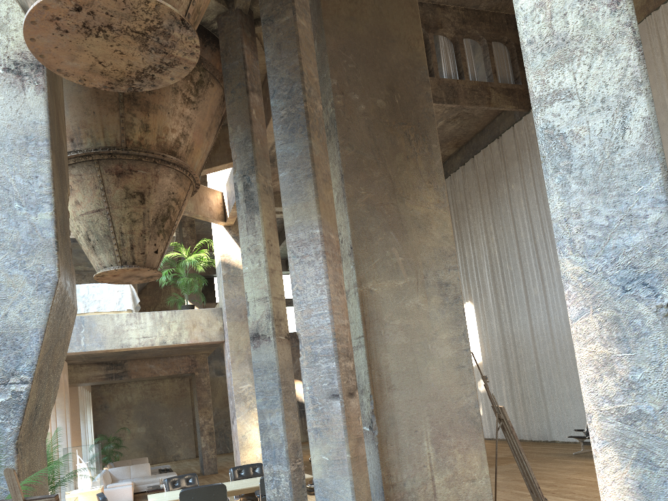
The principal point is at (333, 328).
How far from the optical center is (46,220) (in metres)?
4.26

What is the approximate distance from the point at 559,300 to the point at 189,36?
1332 centimetres

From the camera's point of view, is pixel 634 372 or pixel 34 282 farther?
pixel 34 282

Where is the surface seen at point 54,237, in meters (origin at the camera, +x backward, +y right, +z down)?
(-4.25, -2.07, -0.67)

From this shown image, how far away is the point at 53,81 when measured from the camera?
189 inches

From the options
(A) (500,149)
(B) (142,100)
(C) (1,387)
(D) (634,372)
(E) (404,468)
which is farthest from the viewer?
(A) (500,149)

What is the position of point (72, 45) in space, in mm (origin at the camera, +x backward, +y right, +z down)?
(-2832, -1291, -1393)

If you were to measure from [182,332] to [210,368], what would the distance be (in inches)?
653

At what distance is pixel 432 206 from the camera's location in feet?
18.4

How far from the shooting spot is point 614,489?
1632 millimetres

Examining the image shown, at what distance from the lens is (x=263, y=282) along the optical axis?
612 cm

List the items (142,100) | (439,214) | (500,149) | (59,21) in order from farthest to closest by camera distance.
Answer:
1. (500,149)
2. (142,100)
3. (439,214)
4. (59,21)

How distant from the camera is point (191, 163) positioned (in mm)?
7293

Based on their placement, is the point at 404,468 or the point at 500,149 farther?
the point at 500,149

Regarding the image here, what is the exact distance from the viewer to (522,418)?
16.3m

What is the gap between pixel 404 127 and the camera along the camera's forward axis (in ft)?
18.6

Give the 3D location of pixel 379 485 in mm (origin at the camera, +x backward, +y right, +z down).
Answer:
(-5037, 404, 1379)

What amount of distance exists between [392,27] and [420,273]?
2.56m

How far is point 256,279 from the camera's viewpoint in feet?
20.2

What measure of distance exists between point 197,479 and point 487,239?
11.5m

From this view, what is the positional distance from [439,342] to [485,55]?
1265 cm

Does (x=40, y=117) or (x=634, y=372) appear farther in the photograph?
(x=40, y=117)

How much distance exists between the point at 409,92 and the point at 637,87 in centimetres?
441
